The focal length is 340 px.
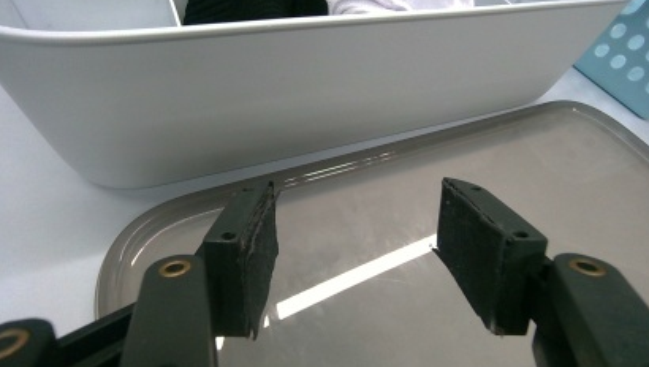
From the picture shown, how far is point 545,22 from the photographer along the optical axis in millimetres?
161

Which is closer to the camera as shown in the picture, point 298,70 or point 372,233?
point 298,70

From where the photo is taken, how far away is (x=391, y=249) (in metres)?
0.152

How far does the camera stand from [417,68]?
15.1cm

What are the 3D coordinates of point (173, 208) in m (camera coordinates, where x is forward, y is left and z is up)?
(0.144, 0.064, -0.010)

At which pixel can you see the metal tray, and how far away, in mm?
[540, 177], 196 mm

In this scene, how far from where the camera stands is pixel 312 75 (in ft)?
0.424

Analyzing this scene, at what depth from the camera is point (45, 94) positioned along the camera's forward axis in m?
0.100

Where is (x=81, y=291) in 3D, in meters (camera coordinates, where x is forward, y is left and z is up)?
(0.121, 0.087, -0.039)

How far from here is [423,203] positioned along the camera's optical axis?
170 mm

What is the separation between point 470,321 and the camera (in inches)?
5.41

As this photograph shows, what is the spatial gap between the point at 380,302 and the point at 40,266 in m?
0.128

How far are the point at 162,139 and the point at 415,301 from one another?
0.384 ft

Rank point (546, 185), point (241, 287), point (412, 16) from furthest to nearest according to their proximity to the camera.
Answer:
point (546, 185) → point (412, 16) → point (241, 287)

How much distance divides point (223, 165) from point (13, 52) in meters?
0.080

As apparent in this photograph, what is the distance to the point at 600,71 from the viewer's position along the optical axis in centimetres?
26.5

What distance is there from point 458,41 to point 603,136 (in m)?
0.156
